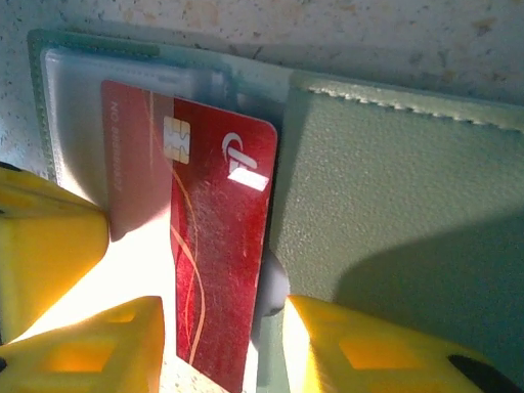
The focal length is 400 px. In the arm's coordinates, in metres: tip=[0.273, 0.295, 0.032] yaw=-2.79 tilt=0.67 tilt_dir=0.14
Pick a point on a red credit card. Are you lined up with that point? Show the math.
Red credit card: at (216, 265)
Going straight down, the gripper lands at: (253, 288)
Gap right in the image ≈ -0.012 m
Gap up in the image ≈ 0.003 m
Image right, in the arm's axes = (cos(yaw), sin(yaw)) = (cos(-2.79), sin(-2.79)) = (-0.939, -0.344)
Image up, in the arm's axes = (-sin(yaw), cos(yaw)) = (0.344, -0.939)
Move = gap right × image right + gap up × image up = -0.012 × (-0.939, -0.344) + 0.003 × (0.344, -0.939) = (0.012, 0.001) m
Target = tip + move = (0.273, 0.295) + (0.012, 0.001) = (0.285, 0.296) m
Distance to move = √(0.012² + 0.001²) = 0.012 m
Lined up (within 0.02 m)? 0.012 < 0.02, so yes
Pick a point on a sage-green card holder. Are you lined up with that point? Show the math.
Sage-green card holder: at (400, 214)
Going straight down, the gripper lands at: (253, 288)
Gap right in the image ≈ 0.032 m
Gap up in the image ≈ 0.029 m
Image right, in the arm's axes = (cos(yaw), sin(yaw)) = (cos(-2.79), sin(-2.79)) = (-0.939, -0.344)
Image up, in the arm's axes = (-sin(yaw), cos(yaw)) = (0.344, -0.939)
Move = gap right × image right + gap up × image up = 0.032 × (-0.939, -0.344) + 0.029 × (0.344, -0.939) = (-0.020, -0.038) m
Target = tip + move = (0.273, 0.295) + (-0.020, -0.038) = (0.253, 0.257) m
Distance to move = √((-0.020)² + (-0.038)²) = 0.043 m
Lined up (within 0.02 m)? 0.043 ≥ 0.02, so no
